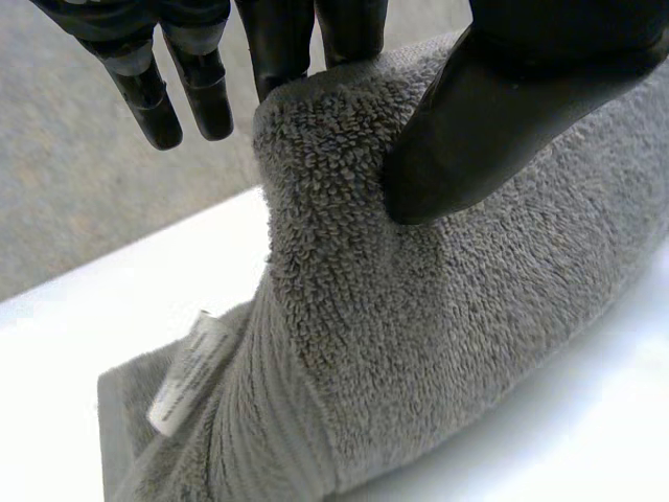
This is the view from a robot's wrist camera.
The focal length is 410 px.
Q: From the camera's point of view, is pixel 409,24 or pixel 64,213 farther away?
(A) pixel 64,213
(B) pixel 409,24
A: B
Q: What distance is pixel 60,134 from the camera at?
(A) 599 mm
(B) 907 mm
A: A
Q: What's the camera's distance to pixel 202,232?
(A) 1335 mm
(B) 631 mm
A: B
Q: Work out how far pixel 79,172 is from the camera's viewpoint.
(A) 625 mm
(B) 350 mm
A: A
Q: distance from pixel 60,134 to pixel 202,232?
(A) 151 mm
(B) 249 mm
(C) 410 mm
A: B
Q: Tell me the distance between the camera and pixel 38,129.
(A) 584 mm
(B) 1117 mm
A: A
